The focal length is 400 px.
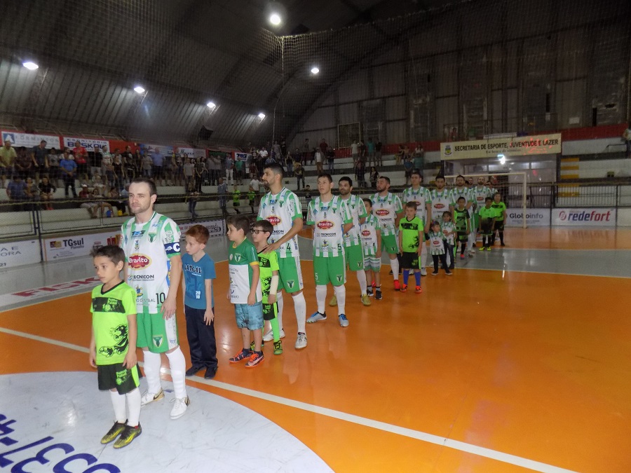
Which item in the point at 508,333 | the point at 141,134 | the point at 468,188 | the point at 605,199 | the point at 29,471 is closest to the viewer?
the point at 29,471

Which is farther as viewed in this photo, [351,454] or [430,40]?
[430,40]

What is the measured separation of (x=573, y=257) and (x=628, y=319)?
486cm

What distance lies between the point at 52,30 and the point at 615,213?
74.2 ft

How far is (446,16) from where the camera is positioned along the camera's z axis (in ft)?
77.5

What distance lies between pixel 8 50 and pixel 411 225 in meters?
16.0

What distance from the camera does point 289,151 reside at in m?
27.5

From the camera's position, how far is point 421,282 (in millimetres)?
7621

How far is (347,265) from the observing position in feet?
27.6

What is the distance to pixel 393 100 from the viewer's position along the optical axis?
2612cm

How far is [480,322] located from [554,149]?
16.9 metres

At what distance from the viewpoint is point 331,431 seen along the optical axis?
2.92m

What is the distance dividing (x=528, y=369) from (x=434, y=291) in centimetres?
308

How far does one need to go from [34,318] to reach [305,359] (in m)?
4.65

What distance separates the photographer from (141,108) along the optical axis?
1970 centimetres

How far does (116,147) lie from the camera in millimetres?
17703

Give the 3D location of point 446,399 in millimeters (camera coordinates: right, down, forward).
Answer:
(1084, 1354, 3309)

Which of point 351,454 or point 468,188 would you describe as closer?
point 351,454

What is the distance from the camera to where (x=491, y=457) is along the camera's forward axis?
257cm

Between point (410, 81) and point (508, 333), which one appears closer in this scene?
point (508, 333)

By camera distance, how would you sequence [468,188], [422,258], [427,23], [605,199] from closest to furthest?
[422,258] < [468,188] < [605,199] < [427,23]

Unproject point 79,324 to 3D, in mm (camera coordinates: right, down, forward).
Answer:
(-3424, 1282, 5793)

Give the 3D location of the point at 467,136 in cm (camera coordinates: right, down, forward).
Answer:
(901, -593, 2359)
